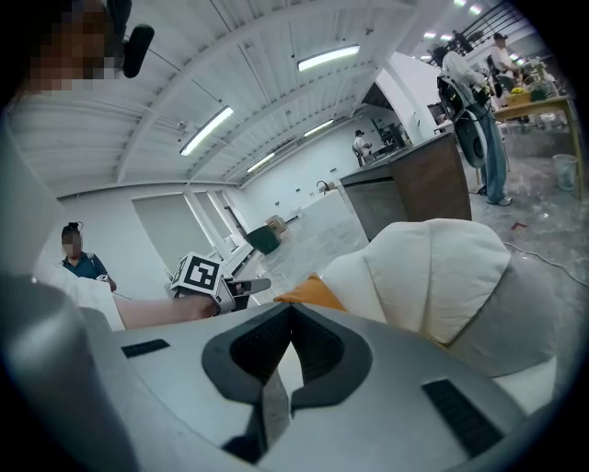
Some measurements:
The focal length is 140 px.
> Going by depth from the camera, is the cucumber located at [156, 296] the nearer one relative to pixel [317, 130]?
No cucumber in view.
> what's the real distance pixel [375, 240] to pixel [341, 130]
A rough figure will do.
18 feet.
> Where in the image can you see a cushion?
[313, 293]
